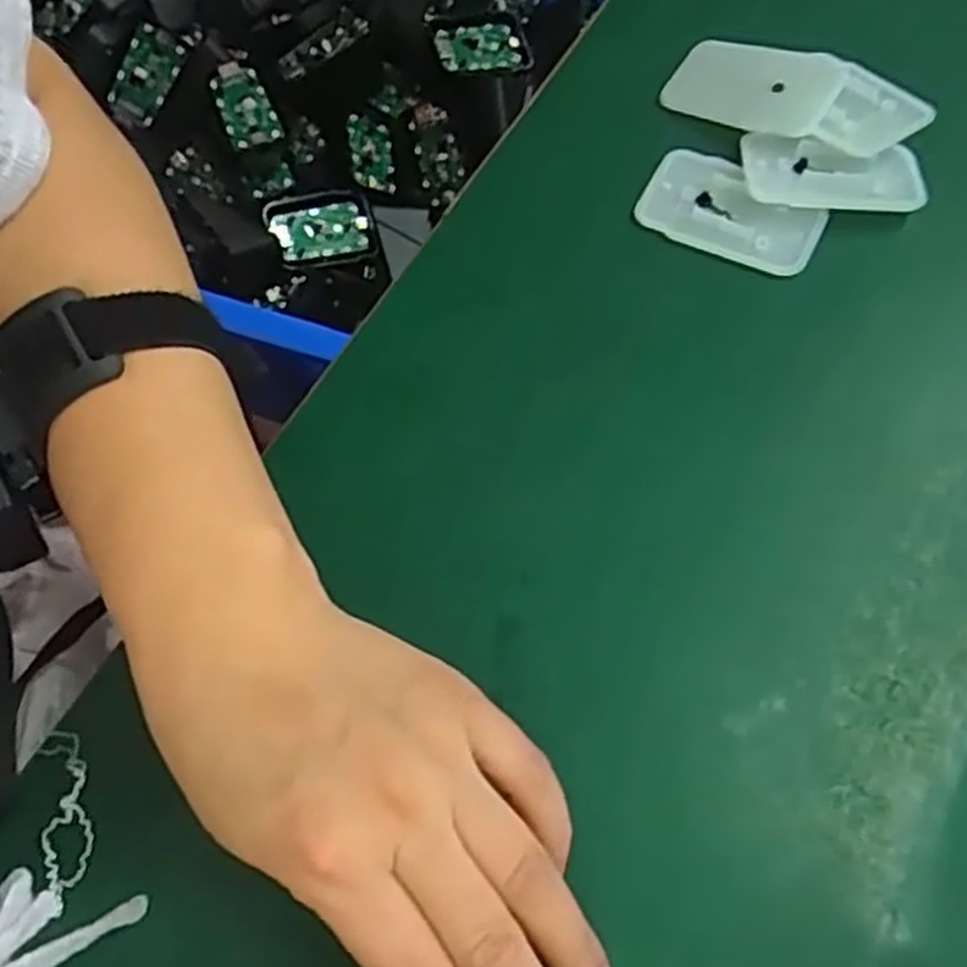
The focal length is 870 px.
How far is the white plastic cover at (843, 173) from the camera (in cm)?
33.2
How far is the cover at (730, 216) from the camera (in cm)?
33.6
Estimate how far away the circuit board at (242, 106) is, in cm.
55.1
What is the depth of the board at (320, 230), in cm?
55.9
